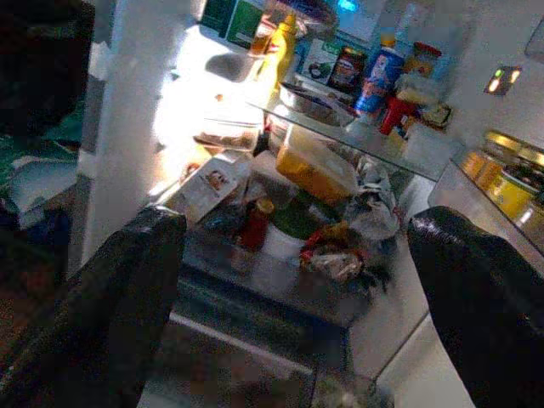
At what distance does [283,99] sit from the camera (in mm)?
614

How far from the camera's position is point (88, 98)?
440mm

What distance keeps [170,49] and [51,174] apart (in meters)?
0.354

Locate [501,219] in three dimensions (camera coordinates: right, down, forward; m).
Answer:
(0.173, 0.015, 0.259)

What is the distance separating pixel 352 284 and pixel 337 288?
0.031 metres

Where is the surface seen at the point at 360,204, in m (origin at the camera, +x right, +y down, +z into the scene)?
(0.162, 0.008, 0.629)

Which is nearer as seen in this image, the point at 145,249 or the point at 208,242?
the point at 145,249

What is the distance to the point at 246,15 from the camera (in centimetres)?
51.0

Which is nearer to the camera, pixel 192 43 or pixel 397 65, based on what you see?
pixel 192 43

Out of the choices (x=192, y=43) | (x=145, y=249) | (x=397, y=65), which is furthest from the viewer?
(x=397, y=65)

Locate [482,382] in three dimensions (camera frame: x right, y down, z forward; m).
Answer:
(0.045, 0.039, 0.074)

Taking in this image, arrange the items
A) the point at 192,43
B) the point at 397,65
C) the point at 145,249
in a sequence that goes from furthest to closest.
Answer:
the point at 397,65
the point at 192,43
the point at 145,249

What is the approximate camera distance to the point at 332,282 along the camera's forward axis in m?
0.651

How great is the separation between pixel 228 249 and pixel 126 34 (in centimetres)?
39.3

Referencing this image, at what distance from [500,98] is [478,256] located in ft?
1.809

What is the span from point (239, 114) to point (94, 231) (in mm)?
307

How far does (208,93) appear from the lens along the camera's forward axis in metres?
0.592

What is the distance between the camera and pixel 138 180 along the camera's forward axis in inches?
23.39

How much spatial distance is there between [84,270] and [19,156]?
0.755m

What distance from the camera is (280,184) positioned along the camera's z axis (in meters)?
0.653

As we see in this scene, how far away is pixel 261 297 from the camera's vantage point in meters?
0.697

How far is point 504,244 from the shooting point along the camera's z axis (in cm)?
7.6

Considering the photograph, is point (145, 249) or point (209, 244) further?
point (209, 244)
